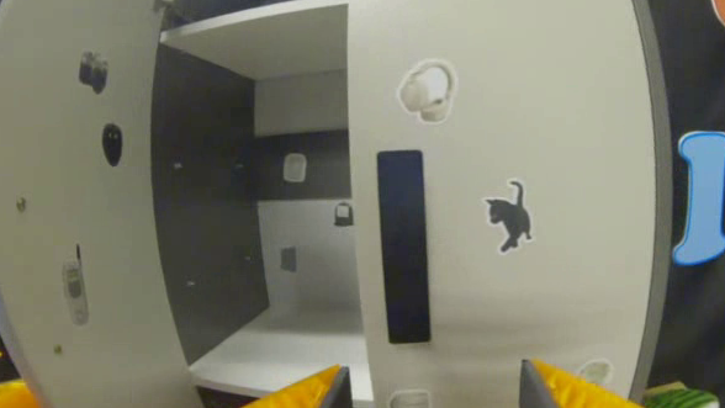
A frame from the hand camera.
[request] Which of these two is further from the camera: the spot at pixel [126, 240], the spot at pixel [535, 321]?
[reply] The spot at pixel [126, 240].
[request] How far apart, point to point, are the spot at pixel [535, 321] and the spot at pixel [253, 133] (centimetres)?
[reply] 55.5 cm.
[request] Say the depth of the spot at pixel [123, 255]. I need it in centimetres.
[reply] 34.9 cm.
